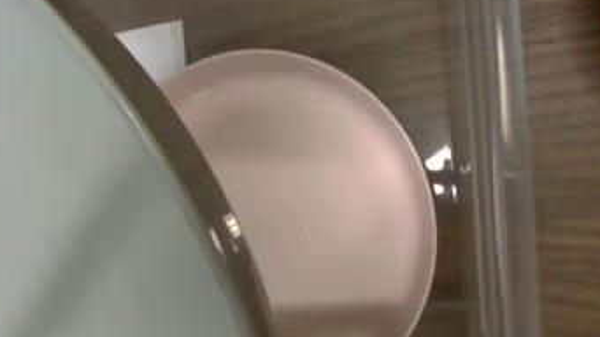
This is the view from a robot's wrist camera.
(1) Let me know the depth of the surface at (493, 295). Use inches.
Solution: It's roughly 11.3 in from the lens.
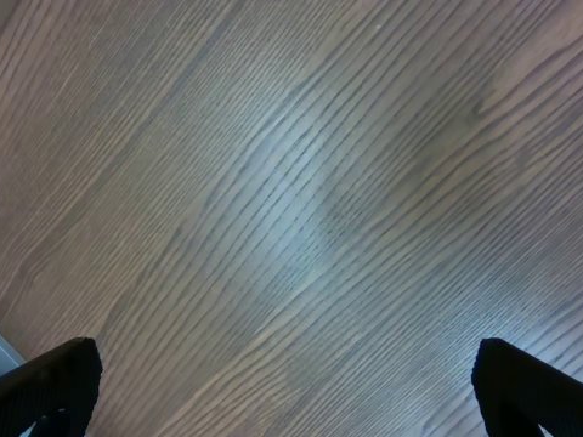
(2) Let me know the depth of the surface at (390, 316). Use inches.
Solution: It's roughly 13.6 in from the lens.
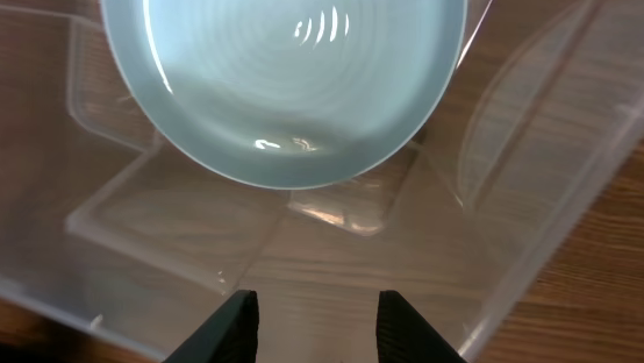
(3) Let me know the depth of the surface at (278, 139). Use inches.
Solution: It's roughly 9.6 in from the lens.
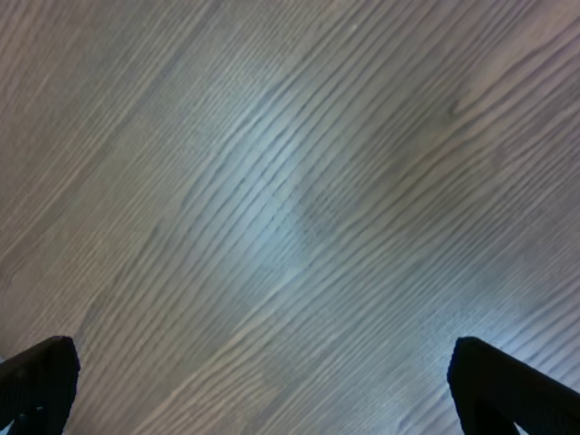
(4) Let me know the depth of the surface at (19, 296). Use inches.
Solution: It's roughly 15.1 in from the lens.
